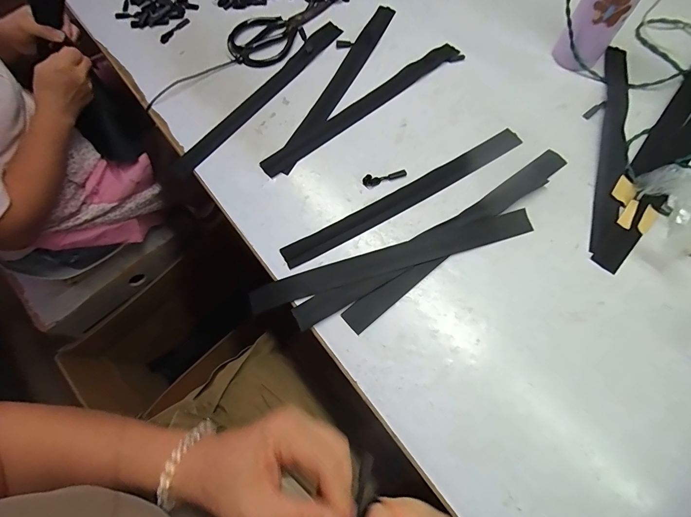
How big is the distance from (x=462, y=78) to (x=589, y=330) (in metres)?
0.382

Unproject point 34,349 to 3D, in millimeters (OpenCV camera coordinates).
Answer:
(-1041, 306, 1135)

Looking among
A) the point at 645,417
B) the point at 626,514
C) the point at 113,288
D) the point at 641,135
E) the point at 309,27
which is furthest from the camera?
the point at 113,288

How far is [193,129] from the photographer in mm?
484

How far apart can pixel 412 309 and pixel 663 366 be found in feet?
0.869

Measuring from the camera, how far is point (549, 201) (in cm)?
42.6

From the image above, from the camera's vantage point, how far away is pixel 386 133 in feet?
1.562

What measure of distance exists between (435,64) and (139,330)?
0.927m

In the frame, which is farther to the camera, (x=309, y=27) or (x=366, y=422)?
(x=309, y=27)

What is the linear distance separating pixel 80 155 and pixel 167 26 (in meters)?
0.267

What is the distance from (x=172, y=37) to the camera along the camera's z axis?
0.563 m

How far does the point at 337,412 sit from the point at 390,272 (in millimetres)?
196

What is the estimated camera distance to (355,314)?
1.273 ft

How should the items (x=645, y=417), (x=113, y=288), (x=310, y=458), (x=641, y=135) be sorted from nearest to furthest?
(x=310, y=458), (x=645, y=417), (x=641, y=135), (x=113, y=288)

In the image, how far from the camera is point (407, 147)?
465 mm

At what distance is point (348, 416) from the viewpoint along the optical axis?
1.413 feet

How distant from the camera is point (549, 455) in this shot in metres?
0.329

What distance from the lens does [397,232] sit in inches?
16.60

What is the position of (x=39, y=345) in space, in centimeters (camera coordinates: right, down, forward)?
(-103.8, 29.5, 115.0)

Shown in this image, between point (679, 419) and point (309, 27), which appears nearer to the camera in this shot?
point (679, 419)

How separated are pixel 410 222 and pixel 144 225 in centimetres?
60.8

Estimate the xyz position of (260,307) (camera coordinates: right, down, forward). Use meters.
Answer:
(-0.101, 0.058, 0.400)

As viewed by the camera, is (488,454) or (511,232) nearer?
(488,454)
